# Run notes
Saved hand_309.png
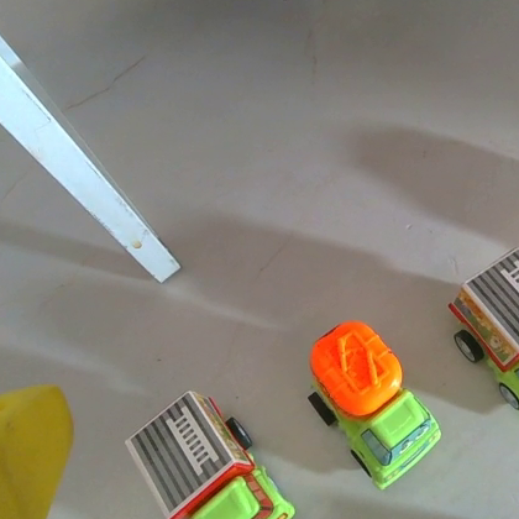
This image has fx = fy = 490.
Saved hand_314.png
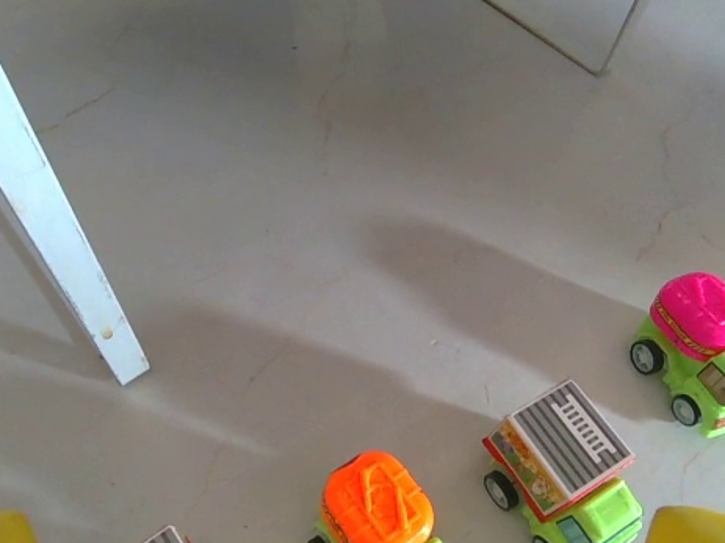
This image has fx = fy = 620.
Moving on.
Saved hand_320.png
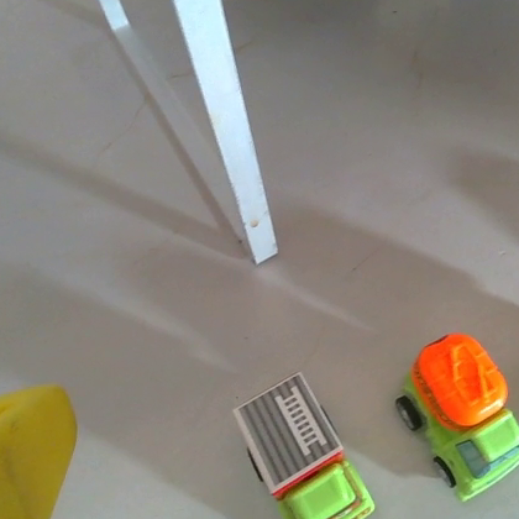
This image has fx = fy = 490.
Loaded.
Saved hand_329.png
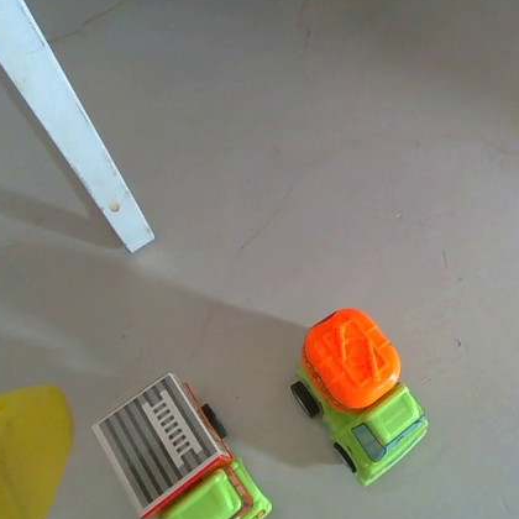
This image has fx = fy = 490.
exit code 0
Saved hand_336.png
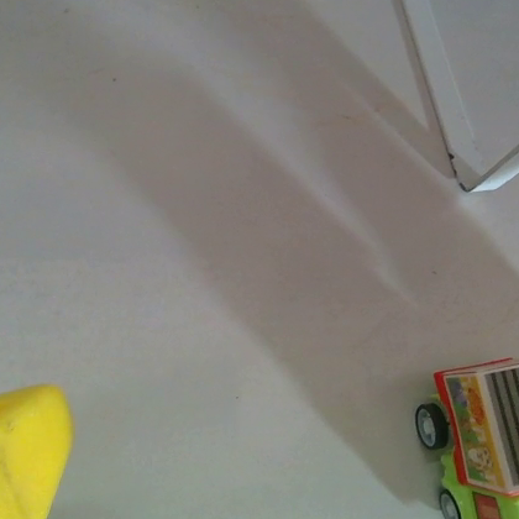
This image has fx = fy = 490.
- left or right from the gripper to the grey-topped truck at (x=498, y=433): right
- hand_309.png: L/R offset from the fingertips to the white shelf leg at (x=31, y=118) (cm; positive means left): 8
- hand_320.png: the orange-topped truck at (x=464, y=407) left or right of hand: right
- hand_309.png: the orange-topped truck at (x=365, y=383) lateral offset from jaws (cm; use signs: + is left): -2
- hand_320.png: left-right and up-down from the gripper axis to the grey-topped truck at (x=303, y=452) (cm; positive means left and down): 0, 6
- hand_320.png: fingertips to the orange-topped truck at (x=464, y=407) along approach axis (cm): 5
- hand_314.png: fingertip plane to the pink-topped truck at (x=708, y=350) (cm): 11
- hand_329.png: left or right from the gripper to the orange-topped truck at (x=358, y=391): right
